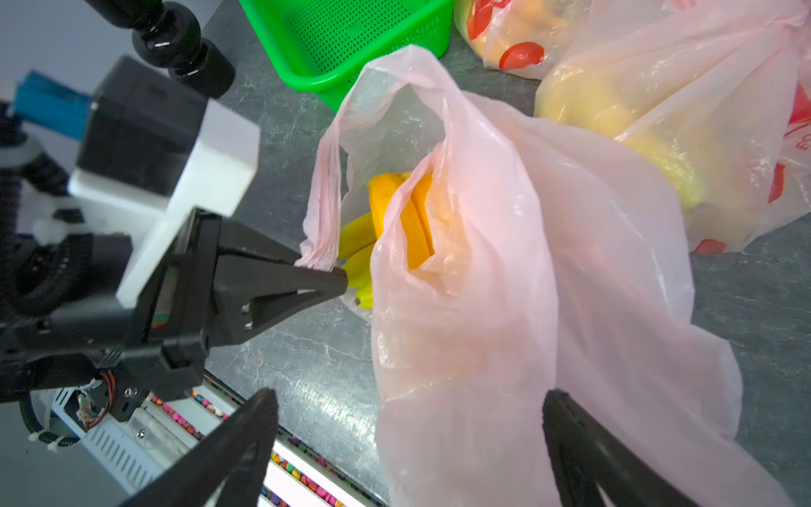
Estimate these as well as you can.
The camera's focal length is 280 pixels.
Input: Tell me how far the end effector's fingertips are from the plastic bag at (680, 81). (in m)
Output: 0.274 m
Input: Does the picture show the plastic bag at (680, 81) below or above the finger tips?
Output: above
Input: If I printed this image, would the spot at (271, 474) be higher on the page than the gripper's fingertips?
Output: no
